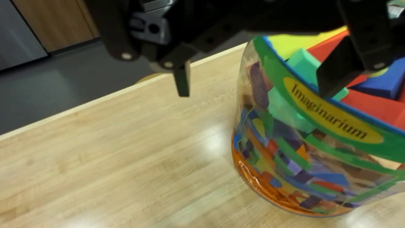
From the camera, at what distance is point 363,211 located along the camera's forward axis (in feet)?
0.89

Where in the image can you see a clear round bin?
[332, 112]
